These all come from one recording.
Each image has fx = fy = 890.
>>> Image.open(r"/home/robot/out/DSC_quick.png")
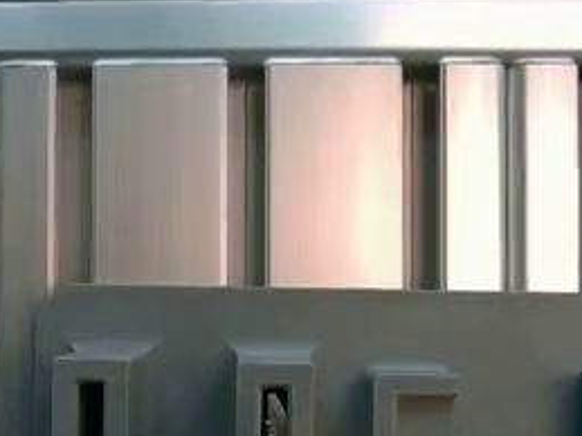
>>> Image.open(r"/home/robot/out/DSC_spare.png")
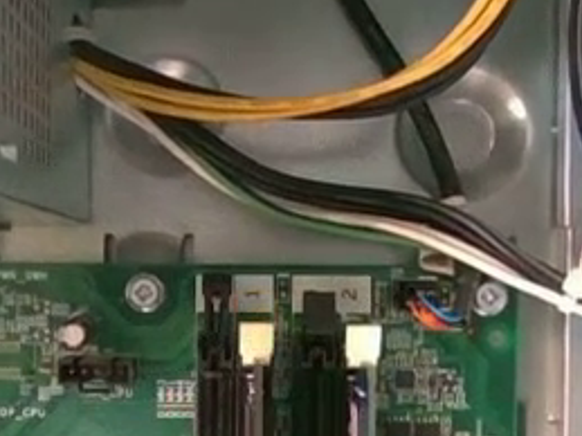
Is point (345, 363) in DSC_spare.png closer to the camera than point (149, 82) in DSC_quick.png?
Yes.
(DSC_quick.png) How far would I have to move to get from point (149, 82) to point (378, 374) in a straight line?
8.2 cm.
